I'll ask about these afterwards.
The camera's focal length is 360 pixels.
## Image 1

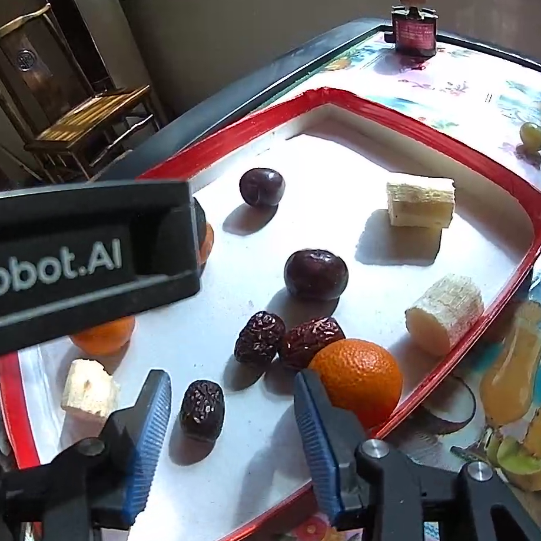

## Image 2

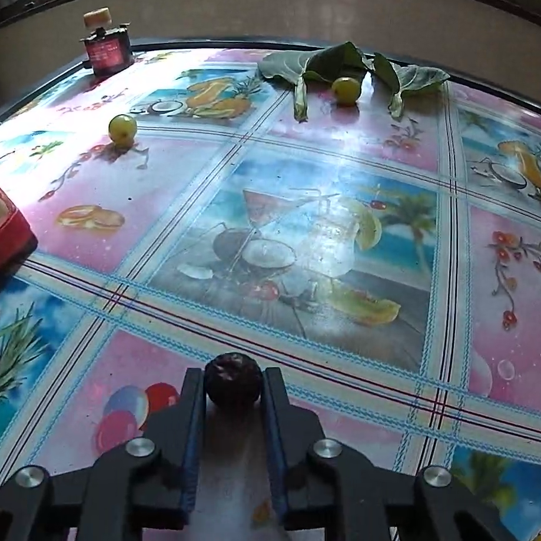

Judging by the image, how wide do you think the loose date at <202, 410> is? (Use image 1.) That'd be about 18 millimetres.
